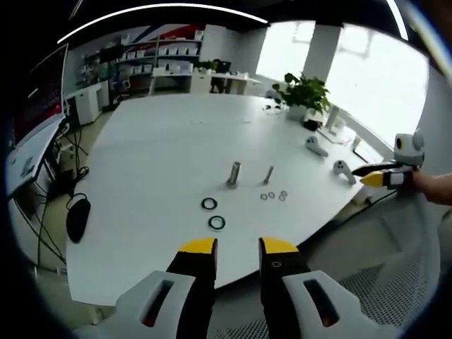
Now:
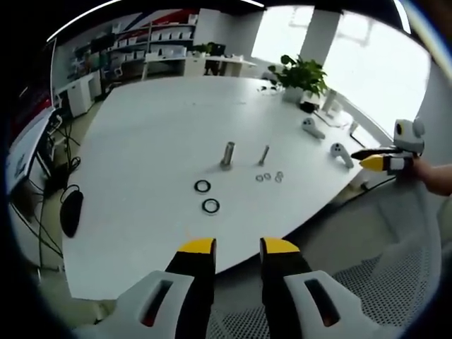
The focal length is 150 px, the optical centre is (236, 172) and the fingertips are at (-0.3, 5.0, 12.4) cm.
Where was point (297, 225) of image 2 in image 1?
[300, 242]
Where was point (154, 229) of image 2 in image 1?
[160, 243]
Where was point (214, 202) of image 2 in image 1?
[219, 219]
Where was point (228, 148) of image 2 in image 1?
[234, 168]
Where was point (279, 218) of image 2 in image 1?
[283, 234]
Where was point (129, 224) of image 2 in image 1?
[135, 235]
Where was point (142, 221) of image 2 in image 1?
[148, 234]
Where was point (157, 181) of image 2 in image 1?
[165, 197]
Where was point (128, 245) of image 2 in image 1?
[133, 255]
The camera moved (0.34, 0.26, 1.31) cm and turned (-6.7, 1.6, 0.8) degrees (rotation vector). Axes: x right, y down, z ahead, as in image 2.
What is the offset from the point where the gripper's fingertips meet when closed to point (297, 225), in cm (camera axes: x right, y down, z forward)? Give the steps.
Same point in image 1: (300, 242)
Lens distortion: too large to triangulate
Estimated depth: about 29.1 cm
Right of the camera: about 13.3 cm
Down from the camera: about 11.5 cm
From the fingertips = (right, down, depth) - fingertips = (13.3, 11.5, 29.1) - (-0.3, 5.0, 12.4) = (13.6, 6.5, 16.7) cm
Would closing now pinch that exact spot? no
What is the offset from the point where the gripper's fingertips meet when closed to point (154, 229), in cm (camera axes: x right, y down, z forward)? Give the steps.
Same point in image 1: (160, 243)
Lens distortion: too large to triangulate
Estimated depth: about 22.7 cm
Right of the camera: about -14.8 cm
Down from the camera: about 10.3 cm
From the fingertips = (right, down, depth) - fingertips = (-14.8, 10.3, 22.7) - (-0.3, 5.0, 12.4) = (-14.5, 5.3, 10.3) cm
Would closing now pinch that exact spot? no
